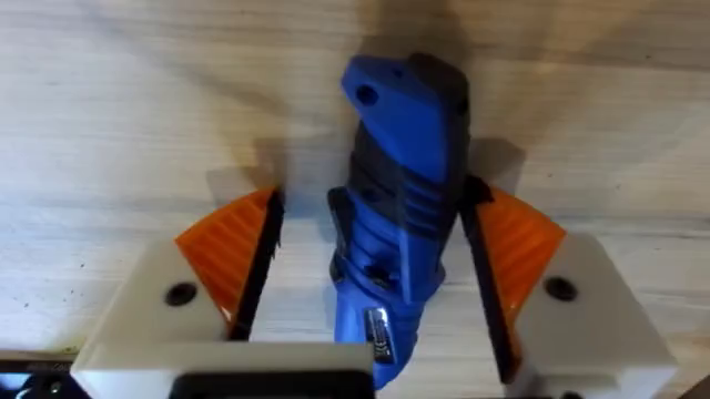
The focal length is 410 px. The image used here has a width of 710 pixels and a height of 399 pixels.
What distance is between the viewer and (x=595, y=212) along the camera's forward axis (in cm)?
22.7

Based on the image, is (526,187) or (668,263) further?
(668,263)

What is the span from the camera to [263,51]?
17.0 cm

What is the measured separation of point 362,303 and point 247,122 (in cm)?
11.1

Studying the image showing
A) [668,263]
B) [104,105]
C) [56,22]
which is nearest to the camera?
[56,22]

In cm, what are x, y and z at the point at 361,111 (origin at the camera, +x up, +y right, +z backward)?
(3.7, 0.1, -17.9)

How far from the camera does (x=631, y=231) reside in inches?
9.28

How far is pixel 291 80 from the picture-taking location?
178mm

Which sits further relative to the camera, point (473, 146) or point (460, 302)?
point (460, 302)

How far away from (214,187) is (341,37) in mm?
102

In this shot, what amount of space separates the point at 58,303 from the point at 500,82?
298mm

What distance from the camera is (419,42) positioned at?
16.7 cm

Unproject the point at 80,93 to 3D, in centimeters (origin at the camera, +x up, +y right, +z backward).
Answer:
(4.5, -12.4, -18.0)

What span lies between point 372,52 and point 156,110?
0.10 metres

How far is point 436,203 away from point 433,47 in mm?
68

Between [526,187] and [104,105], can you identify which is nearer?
[104,105]

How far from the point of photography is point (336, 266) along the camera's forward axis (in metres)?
0.22

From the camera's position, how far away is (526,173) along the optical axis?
0.685ft

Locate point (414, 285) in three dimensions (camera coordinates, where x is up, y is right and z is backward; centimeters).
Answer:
(-4.7, 2.8, -20.8)

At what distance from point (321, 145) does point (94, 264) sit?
0.16 metres

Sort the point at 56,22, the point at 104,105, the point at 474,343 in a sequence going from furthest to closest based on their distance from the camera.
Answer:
the point at 474,343, the point at 104,105, the point at 56,22

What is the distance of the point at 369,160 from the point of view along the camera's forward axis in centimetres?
19.0

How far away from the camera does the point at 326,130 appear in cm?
19.3
